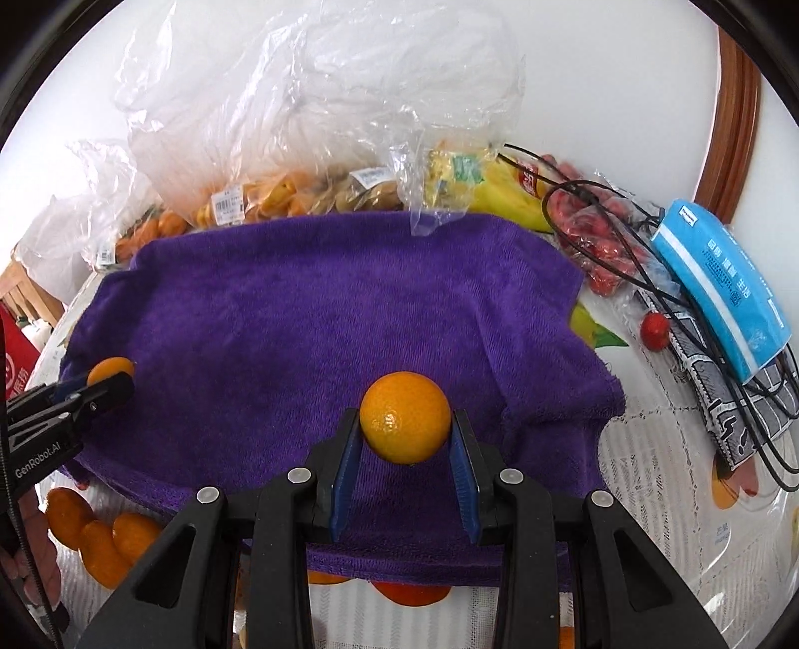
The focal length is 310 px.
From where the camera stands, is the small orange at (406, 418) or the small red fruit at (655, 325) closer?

the small orange

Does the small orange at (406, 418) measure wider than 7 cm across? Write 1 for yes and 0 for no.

0

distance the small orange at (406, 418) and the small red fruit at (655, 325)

18.5 cm

